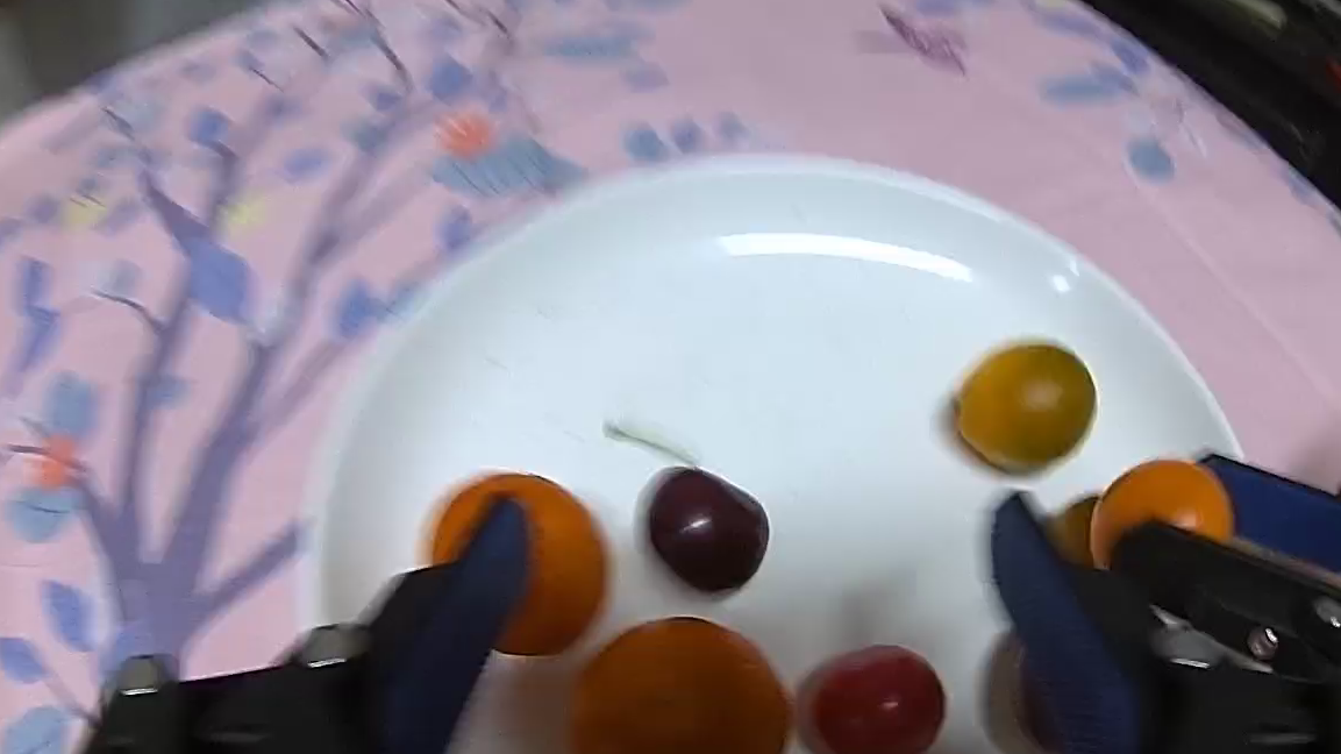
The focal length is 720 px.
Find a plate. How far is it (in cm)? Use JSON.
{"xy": [824, 254], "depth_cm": 24.5}
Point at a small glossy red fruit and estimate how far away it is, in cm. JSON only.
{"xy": [875, 703], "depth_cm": 12.8}
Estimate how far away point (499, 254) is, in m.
0.210
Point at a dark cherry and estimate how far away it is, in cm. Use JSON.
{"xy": [705, 527], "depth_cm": 15.0}
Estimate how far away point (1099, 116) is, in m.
0.338
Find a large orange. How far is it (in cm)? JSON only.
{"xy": [682, 715], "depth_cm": 11.7}
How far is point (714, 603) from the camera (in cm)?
17.0
